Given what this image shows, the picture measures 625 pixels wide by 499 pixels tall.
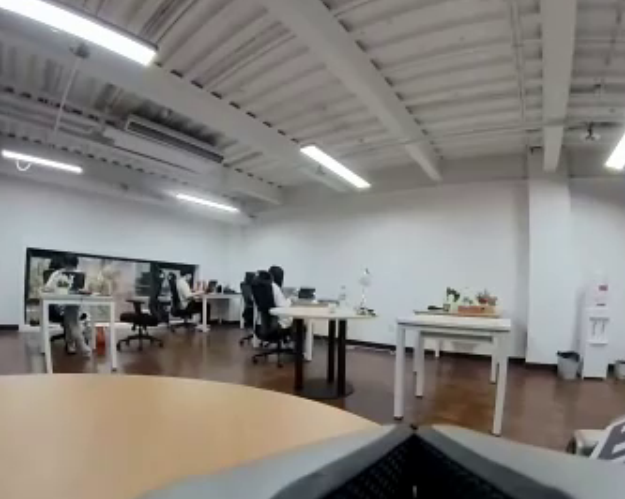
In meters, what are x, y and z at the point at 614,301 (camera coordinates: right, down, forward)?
(3.629, 0.522, 2.152)

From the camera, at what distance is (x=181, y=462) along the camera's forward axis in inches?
12.42

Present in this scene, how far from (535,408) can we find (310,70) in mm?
3532

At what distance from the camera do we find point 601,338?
78.11 inches

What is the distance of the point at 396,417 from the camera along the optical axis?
1.675 meters

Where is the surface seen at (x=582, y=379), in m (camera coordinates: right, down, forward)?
(2.851, 1.379, 1.927)

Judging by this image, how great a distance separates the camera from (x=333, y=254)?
180.94 inches

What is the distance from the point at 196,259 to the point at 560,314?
585.5cm

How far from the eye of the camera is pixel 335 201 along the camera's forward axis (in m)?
4.722

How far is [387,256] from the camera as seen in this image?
4.070 meters

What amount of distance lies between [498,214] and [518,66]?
2.019 meters

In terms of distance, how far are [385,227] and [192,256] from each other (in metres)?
3.485

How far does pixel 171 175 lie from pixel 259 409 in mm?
5018

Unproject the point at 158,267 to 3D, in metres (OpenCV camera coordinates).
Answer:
(-2.643, 0.247, 4.858)

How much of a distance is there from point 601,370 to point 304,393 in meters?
3.285

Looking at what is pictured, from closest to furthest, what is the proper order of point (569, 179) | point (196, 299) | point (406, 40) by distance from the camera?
point (406, 40), point (569, 179), point (196, 299)

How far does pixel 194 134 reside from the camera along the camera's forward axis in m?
3.761

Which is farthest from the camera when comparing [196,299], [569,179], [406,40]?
[196,299]

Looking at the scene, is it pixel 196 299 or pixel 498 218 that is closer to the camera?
pixel 498 218

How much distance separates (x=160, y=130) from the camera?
328.0cm

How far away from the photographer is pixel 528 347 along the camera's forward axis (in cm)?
267.2

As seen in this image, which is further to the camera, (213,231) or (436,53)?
(213,231)

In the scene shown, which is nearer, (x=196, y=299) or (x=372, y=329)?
(x=372, y=329)
